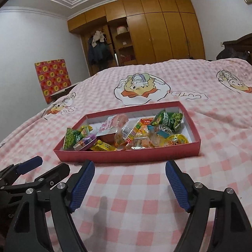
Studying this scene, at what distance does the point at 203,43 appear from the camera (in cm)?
177.9

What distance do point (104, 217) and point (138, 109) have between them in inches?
10.64

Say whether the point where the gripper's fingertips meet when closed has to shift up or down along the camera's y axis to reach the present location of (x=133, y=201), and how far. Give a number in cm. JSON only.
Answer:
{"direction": "down", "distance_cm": 4.6}

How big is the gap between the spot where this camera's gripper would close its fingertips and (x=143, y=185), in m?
0.036

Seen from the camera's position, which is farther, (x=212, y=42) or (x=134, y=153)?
(x=212, y=42)

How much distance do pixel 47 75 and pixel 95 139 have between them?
223.1 centimetres

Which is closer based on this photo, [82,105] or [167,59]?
[82,105]

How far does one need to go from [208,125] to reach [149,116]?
0.158 meters

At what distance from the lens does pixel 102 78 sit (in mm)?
720

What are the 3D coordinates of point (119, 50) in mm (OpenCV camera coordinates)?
(-193, -1975, 2672)

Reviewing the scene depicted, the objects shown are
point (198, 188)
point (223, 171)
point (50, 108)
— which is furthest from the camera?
point (50, 108)

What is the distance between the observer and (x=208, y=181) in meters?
0.106

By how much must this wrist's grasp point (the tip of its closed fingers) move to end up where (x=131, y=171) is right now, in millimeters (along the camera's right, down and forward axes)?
(2, 22, 31)

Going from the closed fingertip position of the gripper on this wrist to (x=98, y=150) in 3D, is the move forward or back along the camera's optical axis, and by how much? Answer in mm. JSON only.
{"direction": "forward", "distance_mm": 83}

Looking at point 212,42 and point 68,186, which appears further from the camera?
point 212,42

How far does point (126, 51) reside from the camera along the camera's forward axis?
264.5 centimetres

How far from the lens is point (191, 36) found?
178.5 centimetres

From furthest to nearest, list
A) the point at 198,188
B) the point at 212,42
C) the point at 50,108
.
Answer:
the point at 212,42 > the point at 50,108 > the point at 198,188

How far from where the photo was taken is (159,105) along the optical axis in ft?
1.006

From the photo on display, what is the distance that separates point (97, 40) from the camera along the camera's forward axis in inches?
92.83

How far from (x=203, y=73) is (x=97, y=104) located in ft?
1.948

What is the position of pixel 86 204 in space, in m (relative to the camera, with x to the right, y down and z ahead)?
(-0.052, 0.100, 0.122)

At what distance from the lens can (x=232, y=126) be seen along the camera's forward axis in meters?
0.196

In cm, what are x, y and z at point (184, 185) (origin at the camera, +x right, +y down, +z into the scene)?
(4.2, 4.4, 7.2)

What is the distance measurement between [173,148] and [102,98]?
441mm

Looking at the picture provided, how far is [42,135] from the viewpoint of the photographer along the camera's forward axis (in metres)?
0.356

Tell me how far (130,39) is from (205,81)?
2822 millimetres
